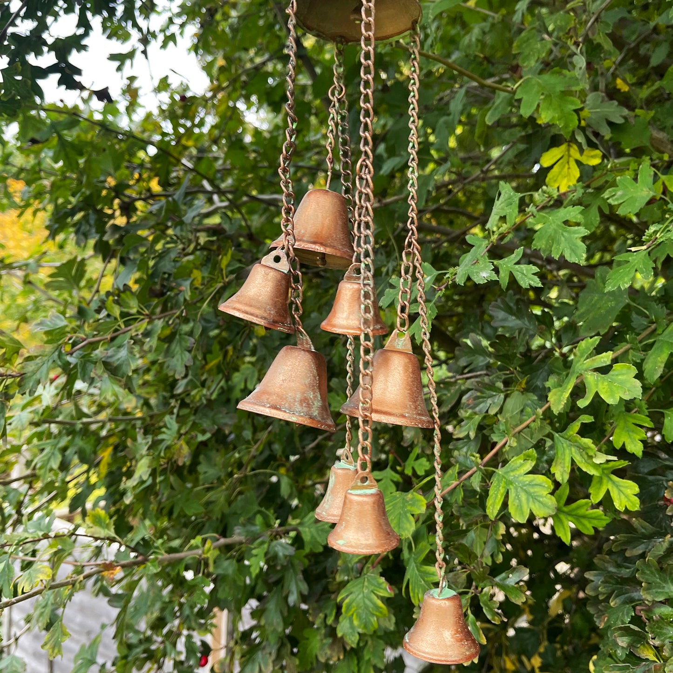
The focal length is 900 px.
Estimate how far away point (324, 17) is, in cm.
63.7
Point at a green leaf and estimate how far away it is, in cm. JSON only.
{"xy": [520, 490], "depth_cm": 61.0}
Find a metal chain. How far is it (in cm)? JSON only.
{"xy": [420, 296], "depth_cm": 57.8}
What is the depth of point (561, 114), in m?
0.700
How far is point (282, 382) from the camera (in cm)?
58.5
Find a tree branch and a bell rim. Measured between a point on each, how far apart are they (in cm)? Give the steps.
Tree branch: pixel (532, 420), depth ≈ 65.3 cm
Bell rim: pixel (284, 415), depth ≈ 56.6 cm
Difference in the image plane ≈ 17.5 cm
Depth difference = 65.3 - 56.6 = 8.7 cm
Distance = √(difference in the image plane² + depth difference²) = √(17.5² + 8.7²) = 19.5 cm
